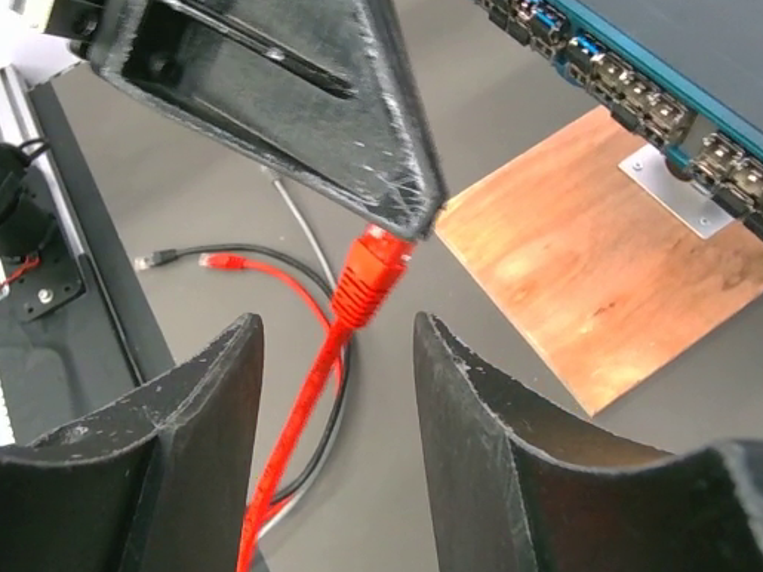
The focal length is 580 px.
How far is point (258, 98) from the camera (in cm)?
13.7
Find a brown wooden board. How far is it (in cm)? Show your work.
Pixel: (608, 285)
Edge pixels: (531, 149), (694, 342)
Apparent size = sqrt((694 - 531)**2 + (342 - 149)**2) = 253 px
Real size ~ 22.1 cm
Distance from the camera = focal length * real size / apparent size = 580 * 22.1 / 253 = 50.7 cm
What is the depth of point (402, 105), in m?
0.13
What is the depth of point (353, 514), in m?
0.44
